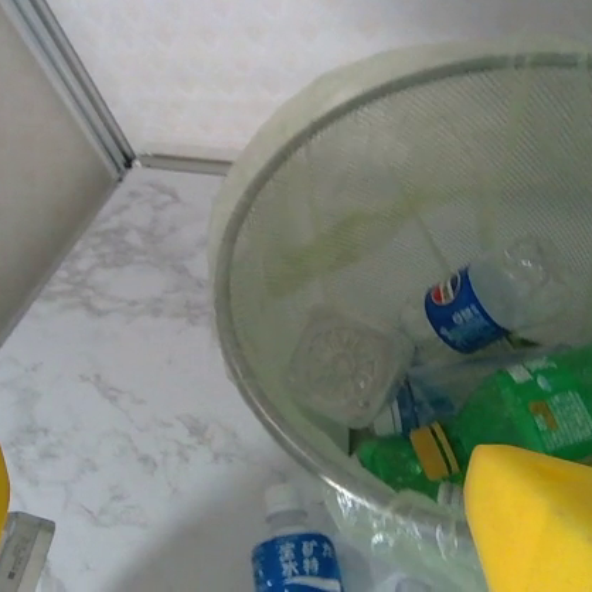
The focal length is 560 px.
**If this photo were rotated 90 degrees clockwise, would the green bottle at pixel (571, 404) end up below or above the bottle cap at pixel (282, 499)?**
Below.

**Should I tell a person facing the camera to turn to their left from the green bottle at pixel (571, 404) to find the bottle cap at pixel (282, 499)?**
No.

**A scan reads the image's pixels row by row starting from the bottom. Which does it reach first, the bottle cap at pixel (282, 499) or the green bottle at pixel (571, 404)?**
The bottle cap.

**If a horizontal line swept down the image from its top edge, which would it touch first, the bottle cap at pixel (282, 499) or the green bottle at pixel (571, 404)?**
The green bottle.

